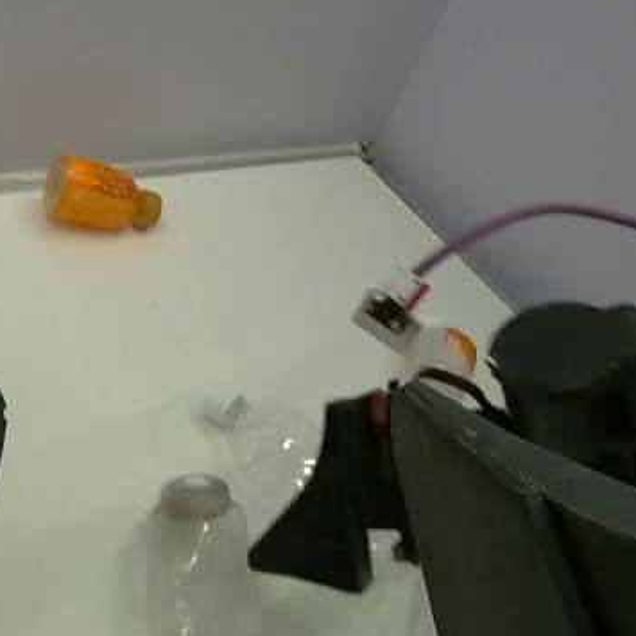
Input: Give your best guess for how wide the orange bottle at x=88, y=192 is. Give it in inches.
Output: 2.5
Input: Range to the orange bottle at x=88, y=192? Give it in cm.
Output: 70.7
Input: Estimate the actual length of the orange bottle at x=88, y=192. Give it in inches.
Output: 4.8
